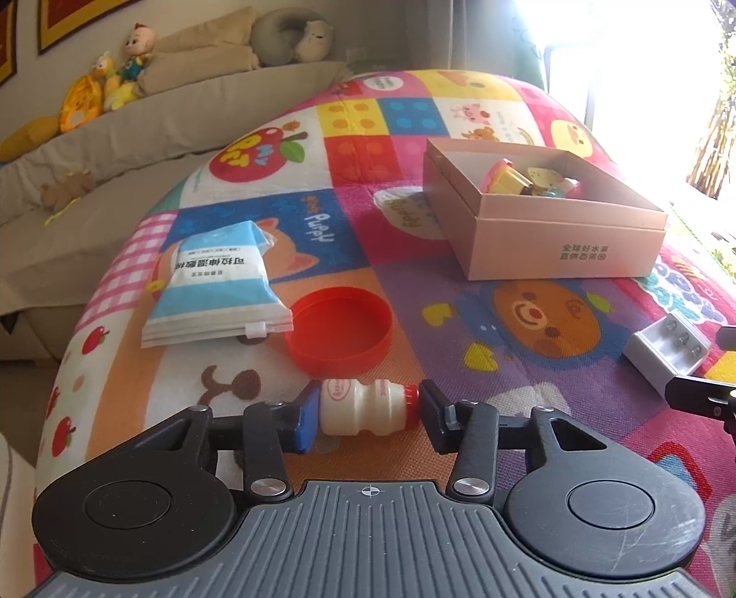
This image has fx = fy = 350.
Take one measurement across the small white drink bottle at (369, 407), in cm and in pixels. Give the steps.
Physical span ≈ 2.0 cm
Opposite edges: (369, 383), (369, 431)
Span in the image = 431 - 383 = 48 px
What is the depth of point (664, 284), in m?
0.239
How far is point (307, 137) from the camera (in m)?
0.433
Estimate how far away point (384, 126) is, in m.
0.463
